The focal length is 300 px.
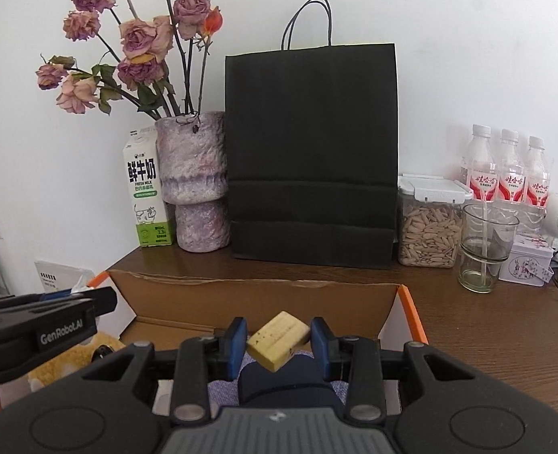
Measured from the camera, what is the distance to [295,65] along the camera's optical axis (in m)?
0.39

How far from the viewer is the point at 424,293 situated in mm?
366

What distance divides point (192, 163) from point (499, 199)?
1.699ft

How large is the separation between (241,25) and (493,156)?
1.648 feet

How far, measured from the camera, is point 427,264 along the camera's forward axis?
0.43m

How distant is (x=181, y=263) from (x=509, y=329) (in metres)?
0.51

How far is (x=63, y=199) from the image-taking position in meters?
0.75

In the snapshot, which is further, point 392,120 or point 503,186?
point 503,186

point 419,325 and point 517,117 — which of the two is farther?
point 517,117

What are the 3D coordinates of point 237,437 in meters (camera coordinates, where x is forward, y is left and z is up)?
(0.045, 0.008, -0.038)

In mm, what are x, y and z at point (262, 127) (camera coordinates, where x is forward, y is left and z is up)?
(428, 24, 148)

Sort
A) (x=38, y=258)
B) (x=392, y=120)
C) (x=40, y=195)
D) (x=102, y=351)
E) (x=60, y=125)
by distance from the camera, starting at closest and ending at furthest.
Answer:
(x=102, y=351) → (x=392, y=120) → (x=60, y=125) → (x=40, y=195) → (x=38, y=258)

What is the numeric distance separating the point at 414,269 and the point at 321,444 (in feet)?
1.43

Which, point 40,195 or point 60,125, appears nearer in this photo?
point 60,125

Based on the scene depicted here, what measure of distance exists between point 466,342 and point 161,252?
20.71 inches

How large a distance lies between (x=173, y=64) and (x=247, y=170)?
9.45 inches

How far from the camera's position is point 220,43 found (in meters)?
0.49

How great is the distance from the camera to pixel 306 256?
0.47 metres

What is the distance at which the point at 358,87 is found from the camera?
1.202 ft

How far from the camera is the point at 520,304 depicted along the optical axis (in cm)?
30.7

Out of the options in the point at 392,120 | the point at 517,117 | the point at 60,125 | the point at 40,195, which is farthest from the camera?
the point at 40,195

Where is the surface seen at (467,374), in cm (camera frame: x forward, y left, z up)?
(6.1, -5.1, -3.8)

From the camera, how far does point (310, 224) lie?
0.45 meters
